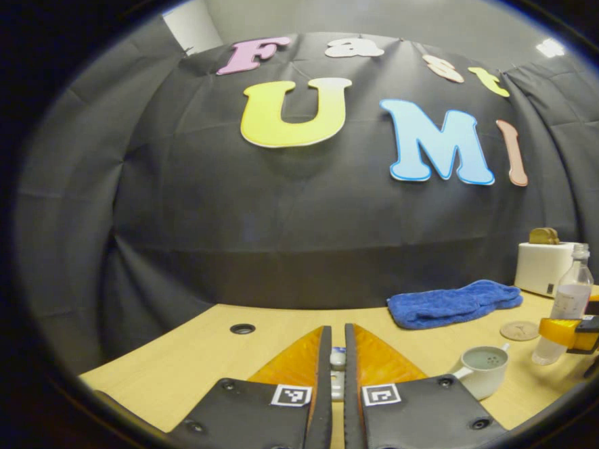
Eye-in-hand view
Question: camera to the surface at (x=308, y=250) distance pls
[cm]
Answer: 55 centimeters

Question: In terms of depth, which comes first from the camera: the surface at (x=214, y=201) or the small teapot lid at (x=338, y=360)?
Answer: The small teapot lid at (x=338, y=360)

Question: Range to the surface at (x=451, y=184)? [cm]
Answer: 51 centimeters

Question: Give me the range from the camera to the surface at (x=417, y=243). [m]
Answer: 0.52 meters

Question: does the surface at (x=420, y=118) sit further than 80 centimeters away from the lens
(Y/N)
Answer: N

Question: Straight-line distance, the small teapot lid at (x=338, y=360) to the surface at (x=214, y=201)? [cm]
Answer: 59 centimeters

